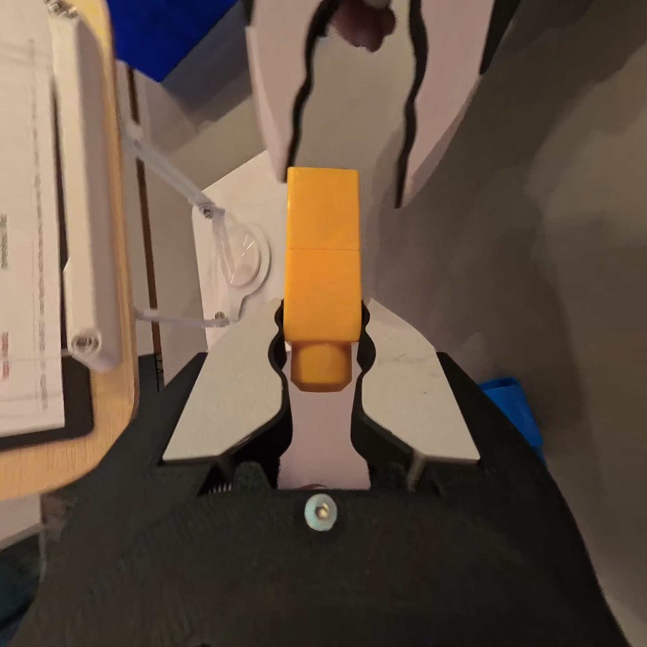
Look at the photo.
[INFO] the surface at <12, 570> vs the surface at <594, 425> nearer: surface at <594, 425>
[INFO] the bench at <123, 283> z distance from camera (centimetres): 16.7
[INFO] depth reading for the surface at <517, 320> (centimetres): 19.6
[INFO] more distant: the surface at <150, 21> or the surface at <477, 148>: surface at <150, 21>
